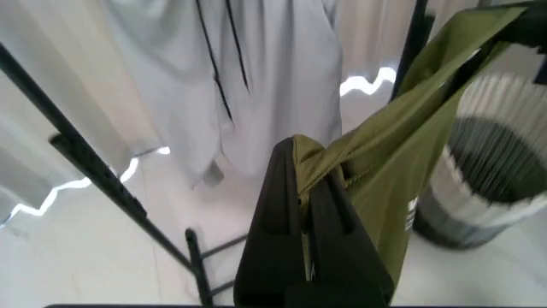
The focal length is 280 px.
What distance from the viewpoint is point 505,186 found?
0.92 meters

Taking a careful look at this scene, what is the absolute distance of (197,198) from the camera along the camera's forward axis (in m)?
1.18

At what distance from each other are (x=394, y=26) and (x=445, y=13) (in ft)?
0.95

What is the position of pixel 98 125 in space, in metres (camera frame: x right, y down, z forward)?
(-0.703, -0.125, 1.109)

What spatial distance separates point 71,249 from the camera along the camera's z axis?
1077mm

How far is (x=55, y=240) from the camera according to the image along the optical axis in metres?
1.11

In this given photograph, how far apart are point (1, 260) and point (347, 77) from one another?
174.4cm

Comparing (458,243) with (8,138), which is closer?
(458,243)

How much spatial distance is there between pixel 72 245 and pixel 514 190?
1613 millimetres

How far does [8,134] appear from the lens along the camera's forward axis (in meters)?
1.00

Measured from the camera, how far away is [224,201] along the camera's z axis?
1.16 meters

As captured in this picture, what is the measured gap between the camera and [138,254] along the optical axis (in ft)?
3.41

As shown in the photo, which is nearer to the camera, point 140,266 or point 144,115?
point 140,266

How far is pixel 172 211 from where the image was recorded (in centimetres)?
115.1

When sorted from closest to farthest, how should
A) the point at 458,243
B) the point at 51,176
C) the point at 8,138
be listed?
the point at 458,243, the point at 8,138, the point at 51,176

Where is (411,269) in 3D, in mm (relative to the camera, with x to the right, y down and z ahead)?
(480, 391, 941)

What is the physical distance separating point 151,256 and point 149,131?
553mm

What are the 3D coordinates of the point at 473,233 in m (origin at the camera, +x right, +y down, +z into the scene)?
(0.565, 0.215, 0.763)

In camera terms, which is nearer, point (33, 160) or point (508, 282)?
point (508, 282)

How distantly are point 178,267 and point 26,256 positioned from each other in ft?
2.09

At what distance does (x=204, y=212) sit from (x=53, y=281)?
1.938ft

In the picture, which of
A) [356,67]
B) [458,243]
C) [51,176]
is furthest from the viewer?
[356,67]

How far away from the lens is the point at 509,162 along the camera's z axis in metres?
0.90
